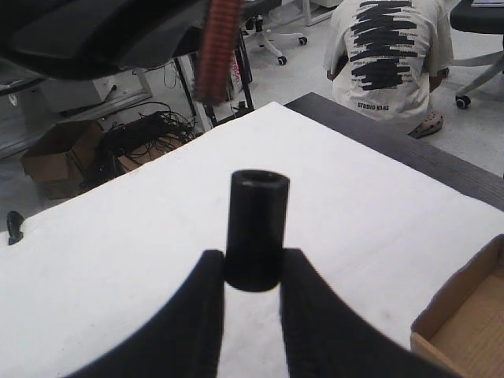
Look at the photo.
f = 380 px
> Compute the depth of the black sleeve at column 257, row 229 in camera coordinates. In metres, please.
0.113
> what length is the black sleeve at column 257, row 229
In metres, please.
0.037
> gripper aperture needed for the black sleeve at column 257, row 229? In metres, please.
0.017
